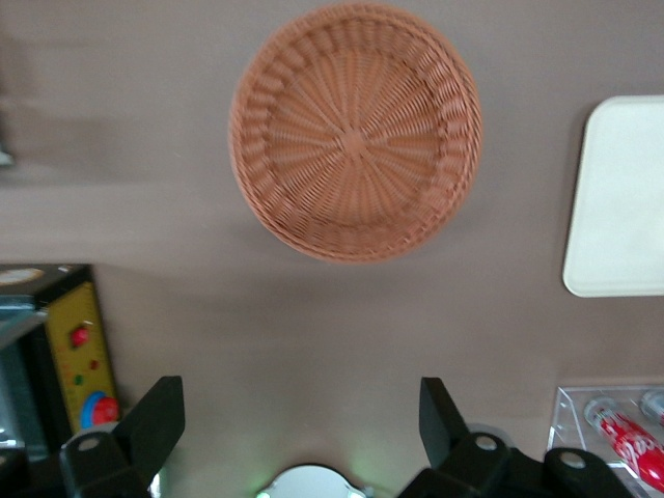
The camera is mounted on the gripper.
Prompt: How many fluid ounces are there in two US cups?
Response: Two US cups contain 16 US fluid ounces.

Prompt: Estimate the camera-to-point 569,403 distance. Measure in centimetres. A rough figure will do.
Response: 63

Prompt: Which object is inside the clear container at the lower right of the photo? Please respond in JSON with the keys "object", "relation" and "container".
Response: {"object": "red bottle or can with white lettering", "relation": "in", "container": "clear container"}

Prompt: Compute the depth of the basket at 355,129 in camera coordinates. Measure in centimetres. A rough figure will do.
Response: 50

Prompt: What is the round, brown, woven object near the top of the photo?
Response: A wicker basket

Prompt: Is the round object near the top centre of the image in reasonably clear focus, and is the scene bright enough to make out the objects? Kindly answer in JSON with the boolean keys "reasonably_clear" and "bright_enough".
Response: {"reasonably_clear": true, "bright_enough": true}

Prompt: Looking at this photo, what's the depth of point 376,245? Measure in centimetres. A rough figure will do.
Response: 52

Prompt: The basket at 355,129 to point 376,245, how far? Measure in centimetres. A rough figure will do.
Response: 15

